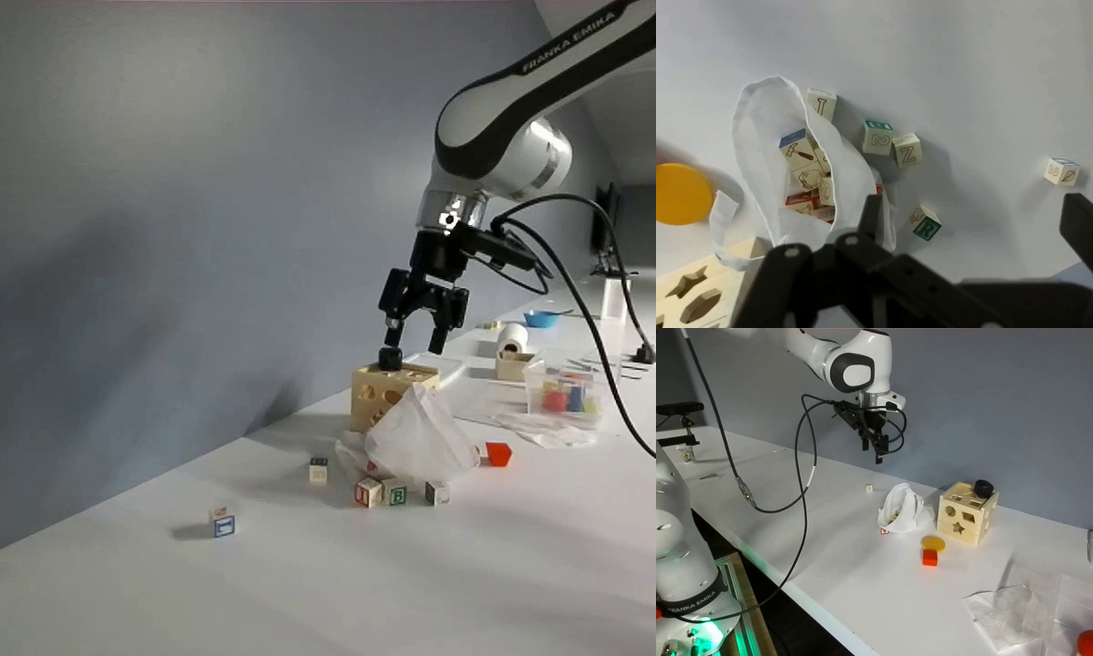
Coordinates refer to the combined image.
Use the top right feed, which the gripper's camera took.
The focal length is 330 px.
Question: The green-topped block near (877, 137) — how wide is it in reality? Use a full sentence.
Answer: The width across the green-topped block near (877, 137) works out to 1.2 in.

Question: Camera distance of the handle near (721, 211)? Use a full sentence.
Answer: From the lens, the handle near (721, 211) is about 15.0 in away.

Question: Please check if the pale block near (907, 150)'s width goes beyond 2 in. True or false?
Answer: false

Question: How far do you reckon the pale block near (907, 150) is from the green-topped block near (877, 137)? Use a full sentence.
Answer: The Euclidean distance from the pale block near (907, 150) to the green-topped block near (877, 137) measures 1.5 in.

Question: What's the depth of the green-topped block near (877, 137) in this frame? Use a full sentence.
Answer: From the look of it, the green-topped block near (877, 137) is 14.7 in from the camera.

